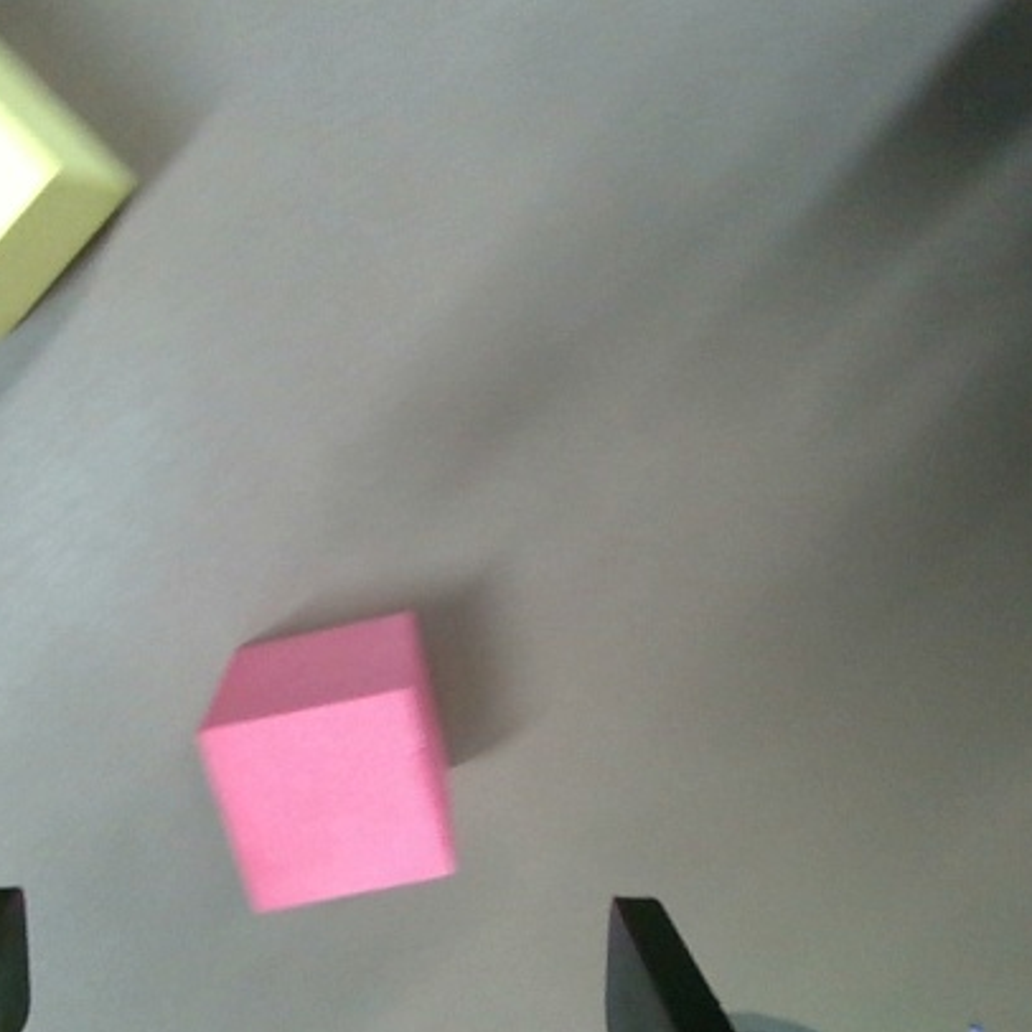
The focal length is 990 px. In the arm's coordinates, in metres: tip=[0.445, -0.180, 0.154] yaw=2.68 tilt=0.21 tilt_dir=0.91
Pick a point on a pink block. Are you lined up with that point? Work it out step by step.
Pink block: at (319, 735)
Going straight down, the gripper lands at: (360, 683)
Offset right in the image ≈ -0.012 m
Offset up in the image ≈ -0.012 m
Image right, in the arm's axes = (cos(yaw), sin(yaw)) = (cos(2.68), sin(2.68)) = (-0.895, 0.445)
Image up, in the arm's axes = (-sin(yaw), cos(yaw)) = (-0.445, -0.895)
Move = offset right · image right + offset up · image up = -0.012 · (-0.895, 0.445) + (-0.012) · (-0.445, -0.895) = (0.016, 0.005) m
Goal = tip + move = (0.445, -0.180) + (0.016, 0.005) = (0.461, -0.175) m
Distance to move = √(0.016² + 0.005²) = 0.017 m
Lined up (within 0.02 m)? 0.017 < 0.02, so yes
